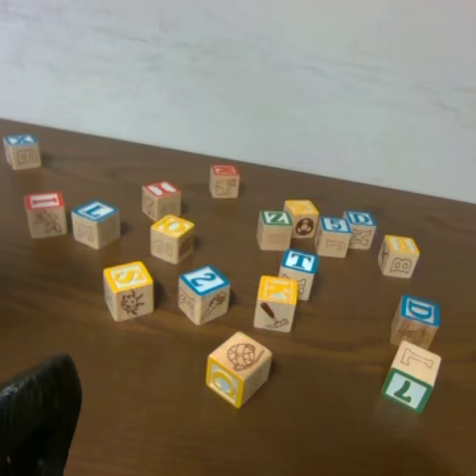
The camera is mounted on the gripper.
- How far the fingers are from the pale block at [204, 283] in cm?
- Looks like 24.4 centimetres.
